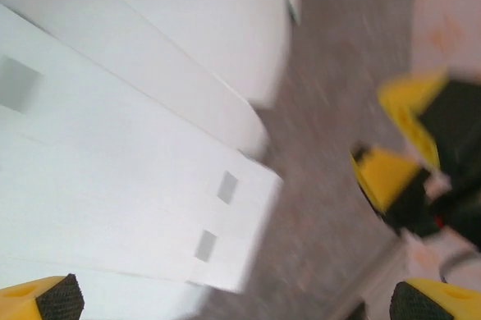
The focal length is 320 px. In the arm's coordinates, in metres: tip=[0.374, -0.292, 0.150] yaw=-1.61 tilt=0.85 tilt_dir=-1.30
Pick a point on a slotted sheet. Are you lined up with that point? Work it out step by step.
Slotted sheet: at (113, 188)
Going straight down, the gripper lands at: (65, 200)
Offset right in the picture ≈ 0.027 m
Offset up in the picture ≈ 0.002 m
Picture right, in the arm's axes = (cos(yaw), sin(yaw)) = (cos(-1.61), sin(-1.61)) = (-0.039, -0.999)
Picture up, in the arm's axes = (-sin(yaw), cos(yaw)) = (0.999, -0.039)
Move = offset right × picture right + offset up × picture up = 0.027 × (-0.039, -0.999) + 0.002 × (0.999, -0.039) = (0.001, -0.027) m
New position = tip + move = (0.374, -0.292) + (0.001, -0.027) = (0.375, -0.319) m
Distance to move = √(0.001² + (-0.027)²) = 0.027 m
Lined up (within 0.02 m)? 0.027 ≥ 0.02, so no
